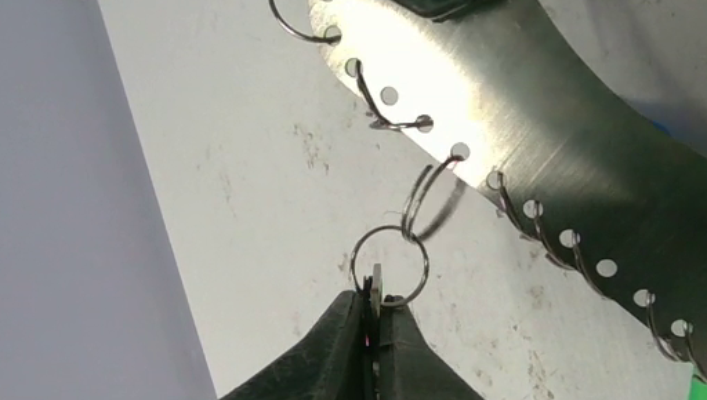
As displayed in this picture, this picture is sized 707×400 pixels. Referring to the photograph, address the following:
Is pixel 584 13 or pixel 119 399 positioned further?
pixel 119 399

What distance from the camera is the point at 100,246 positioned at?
62.0 cm

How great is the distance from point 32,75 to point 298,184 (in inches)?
15.83

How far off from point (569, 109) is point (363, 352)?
0.064m

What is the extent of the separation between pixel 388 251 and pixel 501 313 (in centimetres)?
7.4

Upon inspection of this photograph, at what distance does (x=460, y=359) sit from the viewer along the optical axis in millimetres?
257

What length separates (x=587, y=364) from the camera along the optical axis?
19.7 centimetres

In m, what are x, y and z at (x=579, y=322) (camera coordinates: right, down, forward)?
(0.077, 0.041, 0.196)

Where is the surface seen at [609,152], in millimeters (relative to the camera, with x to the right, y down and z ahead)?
(51, -9, 116)

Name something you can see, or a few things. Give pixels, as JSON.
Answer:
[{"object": "small wire split ring", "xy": [390, 264]}, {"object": "large red-and-grey perforated keyring", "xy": [698, 244]}]

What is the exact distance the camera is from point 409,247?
0.271m

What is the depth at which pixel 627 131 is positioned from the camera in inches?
4.51

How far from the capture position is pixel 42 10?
628mm

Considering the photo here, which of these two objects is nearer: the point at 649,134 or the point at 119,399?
the point at 649,134

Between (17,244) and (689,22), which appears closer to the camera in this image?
(689,22)

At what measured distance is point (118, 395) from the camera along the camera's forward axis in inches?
23.85

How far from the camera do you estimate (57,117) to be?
619 millimetres
